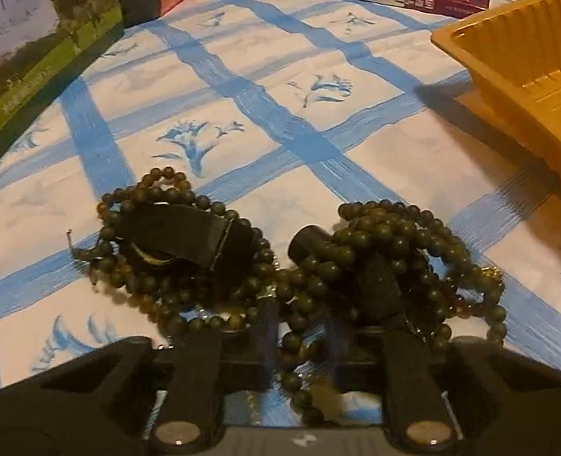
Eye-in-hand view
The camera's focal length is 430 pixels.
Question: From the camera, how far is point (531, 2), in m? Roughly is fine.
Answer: 0.26 m

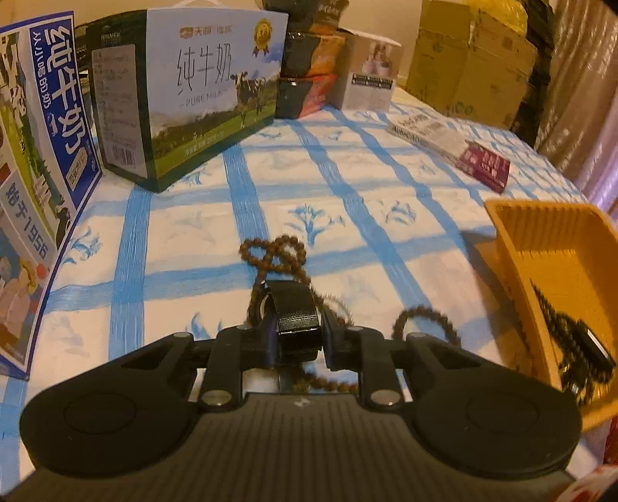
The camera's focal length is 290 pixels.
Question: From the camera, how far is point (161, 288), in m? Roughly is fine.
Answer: 0.21 m

